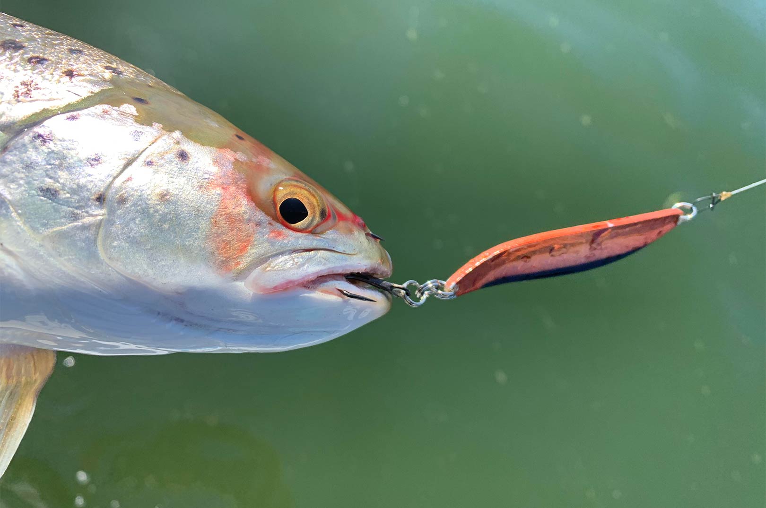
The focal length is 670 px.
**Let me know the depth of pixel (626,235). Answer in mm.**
200 mm

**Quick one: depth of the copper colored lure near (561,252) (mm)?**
190 mm

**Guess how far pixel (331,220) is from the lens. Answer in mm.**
159 mm

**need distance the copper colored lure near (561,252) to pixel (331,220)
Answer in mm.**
71 mm

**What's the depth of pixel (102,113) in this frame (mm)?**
154 mm

